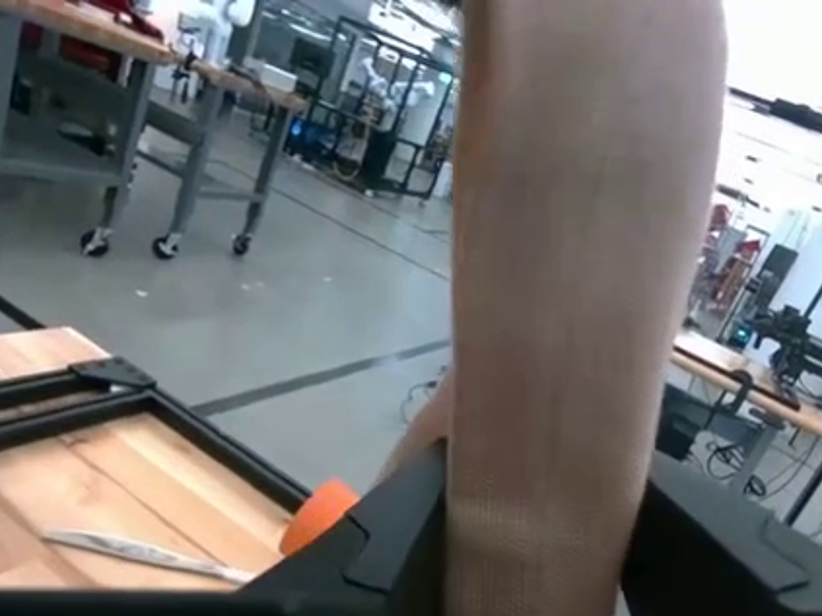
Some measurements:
Teleop check: in the wrist view, should I jog up or down to line up with the napkin located at (x=556, y=292), and how far in cm? A rough figure will do. Spell it out.
Answer: Up four centimetres.
